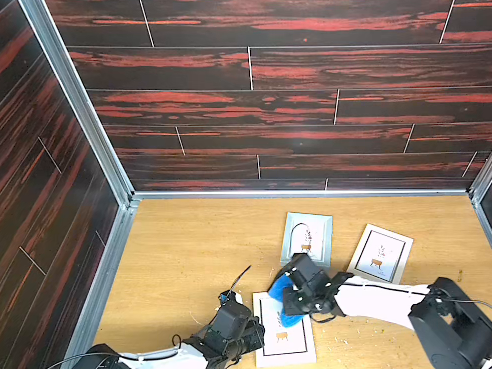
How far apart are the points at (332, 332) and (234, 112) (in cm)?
64.0
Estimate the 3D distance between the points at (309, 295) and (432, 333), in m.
0.309
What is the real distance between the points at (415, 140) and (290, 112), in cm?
38.9
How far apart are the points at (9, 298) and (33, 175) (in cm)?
26.4
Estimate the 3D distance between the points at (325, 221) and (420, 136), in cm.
37.5
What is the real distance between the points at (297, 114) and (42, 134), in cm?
62.4
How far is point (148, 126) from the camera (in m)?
1.055
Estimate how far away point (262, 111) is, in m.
0.997
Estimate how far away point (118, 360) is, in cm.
49.3
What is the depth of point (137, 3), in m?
0.801
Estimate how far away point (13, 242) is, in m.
0.758
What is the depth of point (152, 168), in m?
1.188
